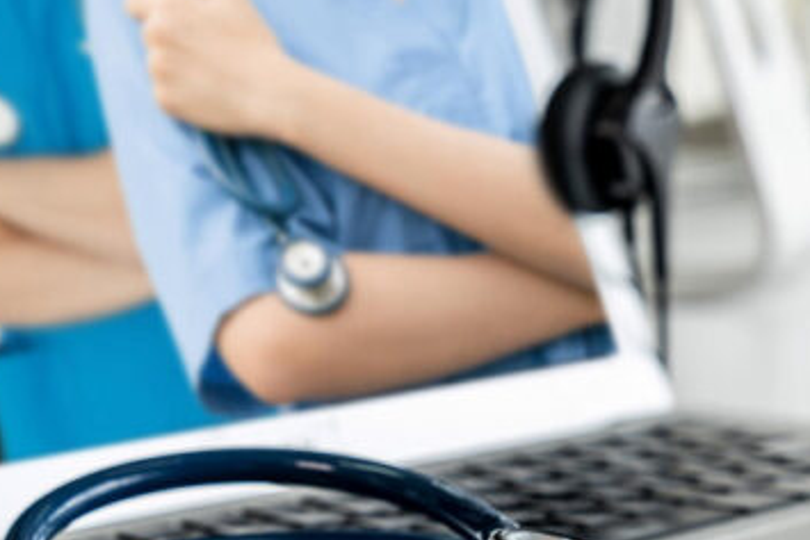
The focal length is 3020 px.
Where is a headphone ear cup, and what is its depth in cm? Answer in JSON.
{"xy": [580, 142], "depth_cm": 96.1}
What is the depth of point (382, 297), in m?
0.891
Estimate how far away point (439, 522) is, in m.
0.685
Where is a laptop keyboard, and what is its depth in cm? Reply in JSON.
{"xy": [514, 484], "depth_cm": 82.6}
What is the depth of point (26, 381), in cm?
79.3
